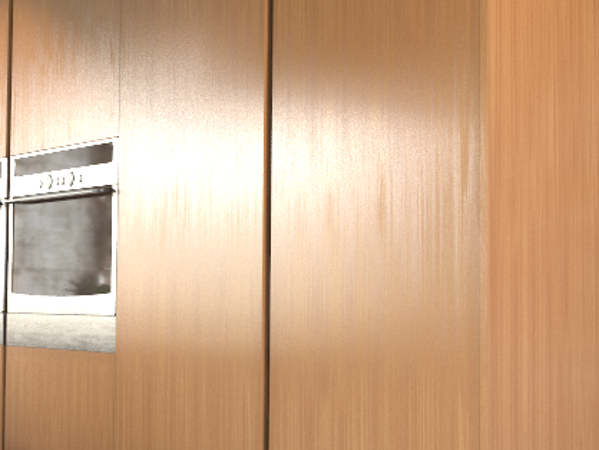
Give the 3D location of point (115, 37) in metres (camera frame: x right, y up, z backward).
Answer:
(-0.69, 0.70, -4.72)

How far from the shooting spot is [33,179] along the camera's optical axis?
5.16 meters

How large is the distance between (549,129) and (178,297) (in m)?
1.48

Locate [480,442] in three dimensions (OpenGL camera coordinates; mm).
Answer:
(463, -555, -3259)

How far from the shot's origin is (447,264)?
3.38m

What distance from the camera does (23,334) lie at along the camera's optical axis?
516 centimetres

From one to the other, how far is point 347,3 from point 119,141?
4.18 ft

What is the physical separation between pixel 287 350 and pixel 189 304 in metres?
0.54

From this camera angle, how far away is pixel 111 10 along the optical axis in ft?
15.6

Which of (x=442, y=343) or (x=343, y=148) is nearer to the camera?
(x=442, y=343)

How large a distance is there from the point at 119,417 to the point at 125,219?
0.72 meters

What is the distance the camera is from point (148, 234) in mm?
4488

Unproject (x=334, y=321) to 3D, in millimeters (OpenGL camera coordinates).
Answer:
(102, -282, -3709)

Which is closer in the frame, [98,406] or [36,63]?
[98,406]

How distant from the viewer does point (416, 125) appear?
137 inches

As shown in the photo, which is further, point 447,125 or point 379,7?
point 379,7

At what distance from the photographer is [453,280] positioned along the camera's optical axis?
132 inches

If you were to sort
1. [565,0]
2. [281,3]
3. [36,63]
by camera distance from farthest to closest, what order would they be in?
[36,63], [281,3], [565,0]

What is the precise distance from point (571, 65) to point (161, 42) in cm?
158

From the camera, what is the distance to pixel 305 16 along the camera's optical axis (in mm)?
3872

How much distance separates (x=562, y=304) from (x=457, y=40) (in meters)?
0.76

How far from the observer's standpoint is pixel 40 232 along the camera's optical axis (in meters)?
5.10

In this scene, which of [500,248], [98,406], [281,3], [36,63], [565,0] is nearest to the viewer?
[500,248]
